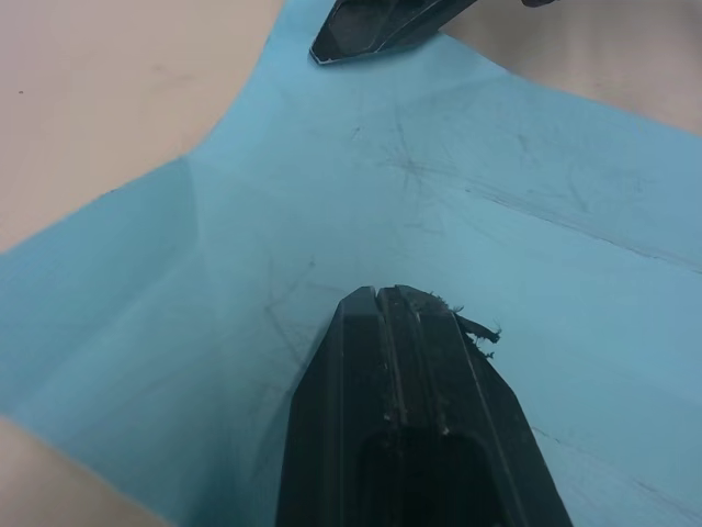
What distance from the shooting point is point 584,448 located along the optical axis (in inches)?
3.30

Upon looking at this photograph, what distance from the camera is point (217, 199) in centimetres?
10.6

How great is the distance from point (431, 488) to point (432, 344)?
0.066 feet

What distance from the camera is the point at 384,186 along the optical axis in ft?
0.378

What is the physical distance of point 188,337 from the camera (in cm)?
8.8

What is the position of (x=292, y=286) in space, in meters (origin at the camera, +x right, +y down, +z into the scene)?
(-0.014, 0.005, 0.099)

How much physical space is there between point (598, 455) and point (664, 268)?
5.7 cm

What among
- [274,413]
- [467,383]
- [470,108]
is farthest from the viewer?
[470,108]

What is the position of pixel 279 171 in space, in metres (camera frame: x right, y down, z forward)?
(-0.019, -0.024, 0.112)

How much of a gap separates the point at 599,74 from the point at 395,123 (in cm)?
8.3

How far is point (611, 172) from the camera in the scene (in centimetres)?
12.5

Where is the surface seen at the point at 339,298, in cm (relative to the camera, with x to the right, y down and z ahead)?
(-0.3, 0.8, 10.1)

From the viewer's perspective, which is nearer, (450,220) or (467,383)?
(467,383)

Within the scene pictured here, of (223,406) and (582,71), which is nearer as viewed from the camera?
(223,406)

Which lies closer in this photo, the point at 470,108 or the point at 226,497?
the point at 226,497

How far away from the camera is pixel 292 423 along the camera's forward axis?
64 millimetres

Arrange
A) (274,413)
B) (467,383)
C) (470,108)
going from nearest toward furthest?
1. (467,383)
2. (274,413)
3. (470,108)

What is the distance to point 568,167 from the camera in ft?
0.408

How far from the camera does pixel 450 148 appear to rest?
4.86 inches

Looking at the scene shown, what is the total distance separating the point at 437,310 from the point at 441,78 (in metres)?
0.092

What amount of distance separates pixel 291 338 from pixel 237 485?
3.0 centimetres

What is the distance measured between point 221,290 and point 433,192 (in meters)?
0.061

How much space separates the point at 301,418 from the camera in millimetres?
63
